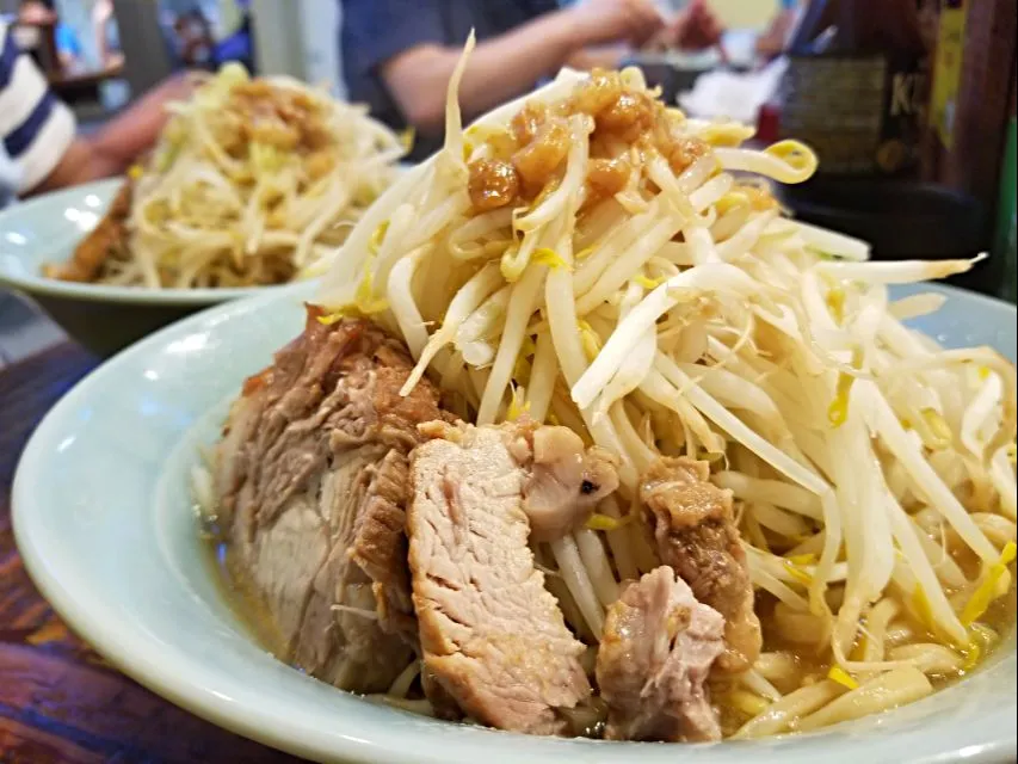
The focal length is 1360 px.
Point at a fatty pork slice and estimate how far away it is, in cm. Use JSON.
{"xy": [328, 501], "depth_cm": 28.8}
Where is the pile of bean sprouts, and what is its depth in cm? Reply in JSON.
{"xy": [719, 390], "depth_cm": 29.0}
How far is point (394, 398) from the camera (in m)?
0.279
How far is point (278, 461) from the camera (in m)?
0.307
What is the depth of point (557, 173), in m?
0.293
